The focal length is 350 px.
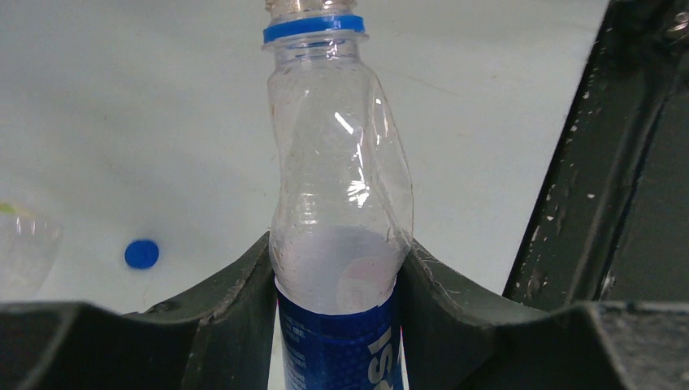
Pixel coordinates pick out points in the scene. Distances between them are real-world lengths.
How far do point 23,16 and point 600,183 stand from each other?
68.8 cm

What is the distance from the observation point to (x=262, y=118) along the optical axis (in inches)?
14.18

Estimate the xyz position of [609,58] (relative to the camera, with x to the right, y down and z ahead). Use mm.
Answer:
(237, -123, 311)

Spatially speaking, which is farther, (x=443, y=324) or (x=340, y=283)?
(x=340, y=283)

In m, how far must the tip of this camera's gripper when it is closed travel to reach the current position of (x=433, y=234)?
0.182

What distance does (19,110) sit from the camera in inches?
16.56

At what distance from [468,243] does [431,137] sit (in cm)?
10.2

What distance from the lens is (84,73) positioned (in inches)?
16.27

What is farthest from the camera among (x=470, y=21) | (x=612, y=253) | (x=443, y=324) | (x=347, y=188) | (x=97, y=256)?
(x=97, y=256)

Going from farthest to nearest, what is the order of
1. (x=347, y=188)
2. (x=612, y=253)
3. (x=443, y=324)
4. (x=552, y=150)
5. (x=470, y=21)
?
(x=470, y=21), (x=552, y=150), (x=612, y=253), (x=347, y=188), (x=443, y=324)

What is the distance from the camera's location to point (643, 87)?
0.301m

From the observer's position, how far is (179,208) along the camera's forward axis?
0.358m

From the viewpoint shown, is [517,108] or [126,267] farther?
[126,267]

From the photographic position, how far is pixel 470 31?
34.0cm

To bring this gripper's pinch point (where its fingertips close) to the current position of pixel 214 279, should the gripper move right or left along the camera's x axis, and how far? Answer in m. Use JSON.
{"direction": "left", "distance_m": 0.033}

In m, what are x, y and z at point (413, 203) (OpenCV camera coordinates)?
(0.061, 0.007, 0.319)

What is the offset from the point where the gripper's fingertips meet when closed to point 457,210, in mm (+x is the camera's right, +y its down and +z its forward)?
(101, -5, 163)

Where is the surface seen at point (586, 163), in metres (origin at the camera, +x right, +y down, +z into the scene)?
(0.206, -0.028, 0.298)

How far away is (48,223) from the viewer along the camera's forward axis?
1.195 ft

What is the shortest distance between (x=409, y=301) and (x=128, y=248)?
0.341m

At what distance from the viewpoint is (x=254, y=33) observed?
38.0 centimetres

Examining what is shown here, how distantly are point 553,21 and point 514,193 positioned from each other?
0.564ft

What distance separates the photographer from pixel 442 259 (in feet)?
1.006

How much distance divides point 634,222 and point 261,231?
32.3cm

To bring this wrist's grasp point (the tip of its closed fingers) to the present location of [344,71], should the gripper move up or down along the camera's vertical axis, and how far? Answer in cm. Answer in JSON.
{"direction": "up", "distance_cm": 5.3}

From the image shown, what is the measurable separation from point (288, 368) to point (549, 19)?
14.80 inches

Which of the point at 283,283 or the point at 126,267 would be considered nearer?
the point at 283,283
